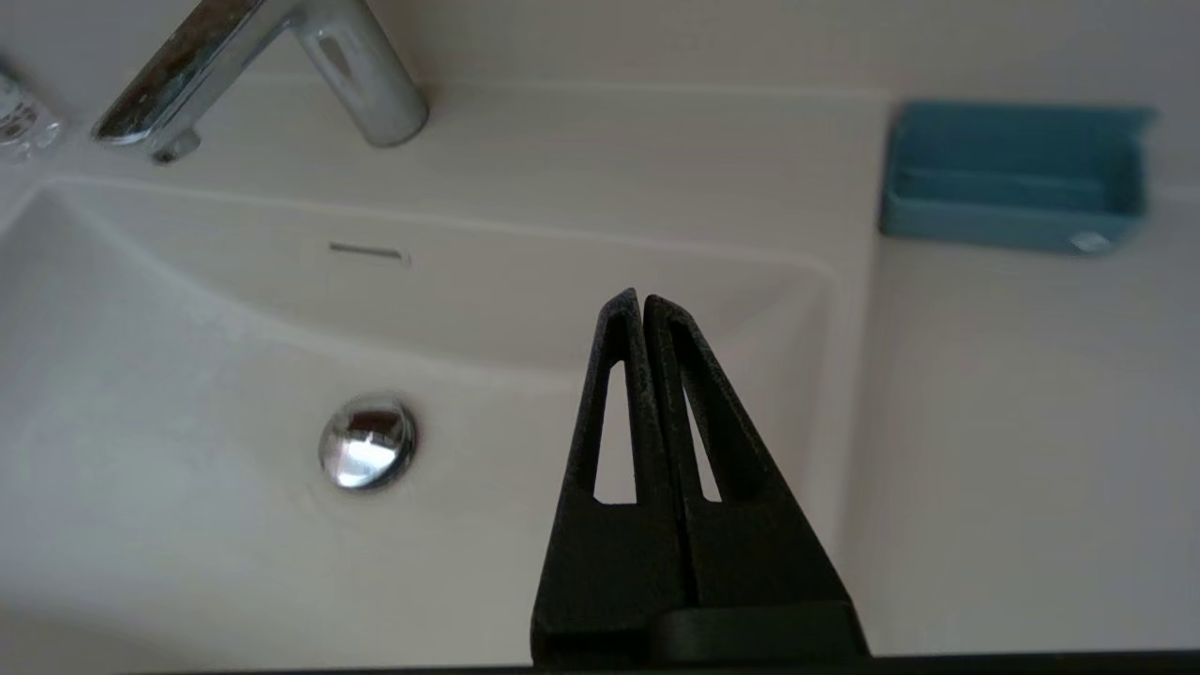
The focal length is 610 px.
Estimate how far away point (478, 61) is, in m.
0.384
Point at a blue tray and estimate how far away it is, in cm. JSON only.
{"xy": [1012, 179], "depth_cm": 32.6}
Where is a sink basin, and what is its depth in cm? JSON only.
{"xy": [187, 525], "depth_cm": 42.6}
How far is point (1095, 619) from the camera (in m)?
0.254
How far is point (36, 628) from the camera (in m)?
0.396
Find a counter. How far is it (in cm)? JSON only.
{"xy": [1032, 451], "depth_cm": 28.9}
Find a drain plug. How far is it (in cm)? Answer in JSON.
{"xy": [366, 442], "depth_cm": 42.1}
